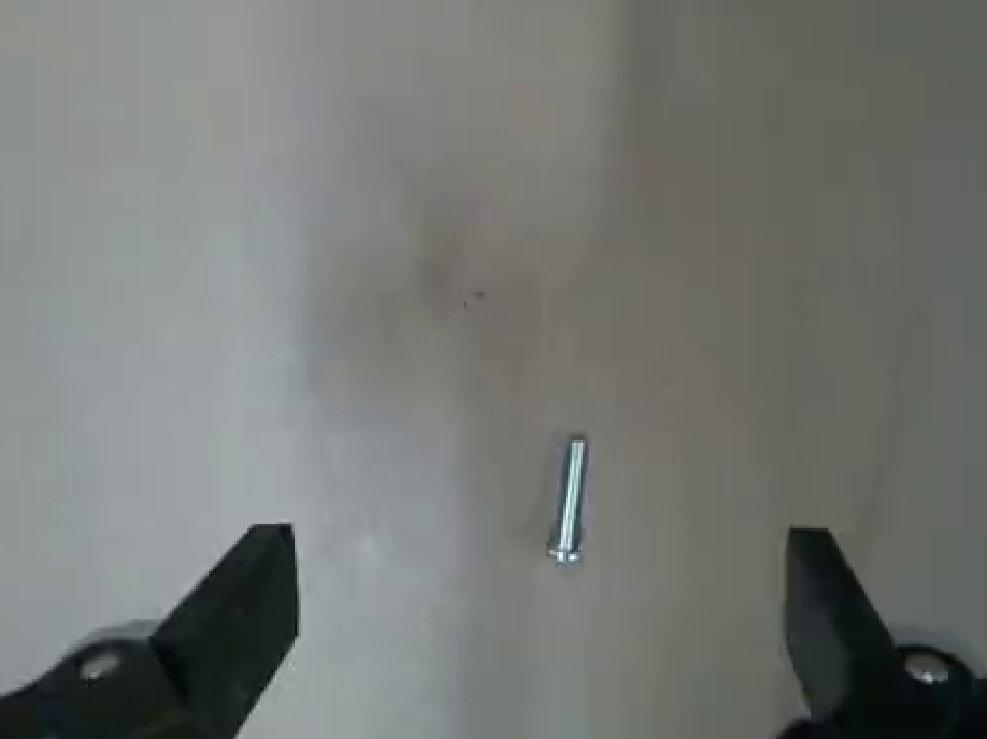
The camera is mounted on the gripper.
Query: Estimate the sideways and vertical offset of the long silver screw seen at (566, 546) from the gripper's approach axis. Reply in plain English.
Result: To line the gripper up with the long silver screw seen at (566, 546) in its own frame, it should move 0.001 m right and 0.033 m down.
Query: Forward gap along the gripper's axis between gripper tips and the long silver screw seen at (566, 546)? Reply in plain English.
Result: Along the gripper's pointing direction, the long silver screw seen at (566, 546) lies ahead of the fingertips by 0.066 m.
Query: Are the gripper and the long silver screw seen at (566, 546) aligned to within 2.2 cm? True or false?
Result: false
